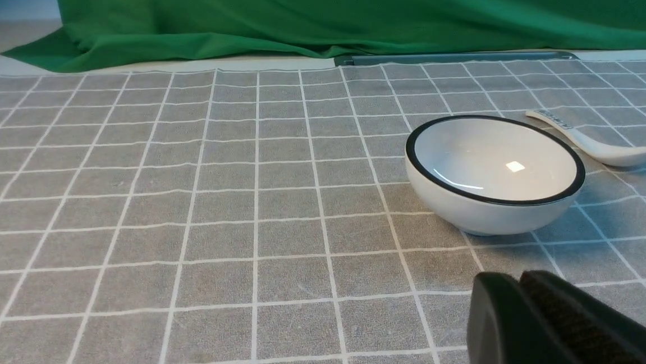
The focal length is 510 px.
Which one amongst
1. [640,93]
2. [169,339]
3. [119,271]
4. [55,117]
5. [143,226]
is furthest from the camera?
[640,93]

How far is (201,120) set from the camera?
1.590 feet

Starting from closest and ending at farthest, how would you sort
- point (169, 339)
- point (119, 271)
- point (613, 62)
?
point (169, 339), point (119, 271), point (613, 62)

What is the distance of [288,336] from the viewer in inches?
11.11

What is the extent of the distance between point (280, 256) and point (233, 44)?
35.4cm

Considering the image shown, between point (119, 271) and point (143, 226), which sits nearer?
point (119, 271)

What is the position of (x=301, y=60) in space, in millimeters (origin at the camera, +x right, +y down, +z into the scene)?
(-26, -146, 609)

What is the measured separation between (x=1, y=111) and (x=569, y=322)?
550 mm

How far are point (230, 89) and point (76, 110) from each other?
0.504 feet

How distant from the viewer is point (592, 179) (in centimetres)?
40.7

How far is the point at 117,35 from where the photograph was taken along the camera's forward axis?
0.581 metres

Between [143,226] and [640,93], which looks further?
[640,93]

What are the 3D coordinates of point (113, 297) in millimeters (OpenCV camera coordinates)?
(-126, 69, 304)

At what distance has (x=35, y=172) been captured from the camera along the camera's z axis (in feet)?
1.351

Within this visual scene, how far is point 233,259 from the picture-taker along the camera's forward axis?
331mm

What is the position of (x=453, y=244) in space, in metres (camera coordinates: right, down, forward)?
(0.088, 0.042, 0.343)

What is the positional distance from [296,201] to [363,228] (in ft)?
0.191

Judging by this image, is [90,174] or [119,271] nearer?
[119,271]

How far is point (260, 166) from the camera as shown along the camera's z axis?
0.422 metres

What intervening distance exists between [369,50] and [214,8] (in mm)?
192

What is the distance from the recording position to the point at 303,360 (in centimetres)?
27.0

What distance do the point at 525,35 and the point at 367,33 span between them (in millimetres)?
197

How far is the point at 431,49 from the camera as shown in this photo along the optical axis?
2.060 ft
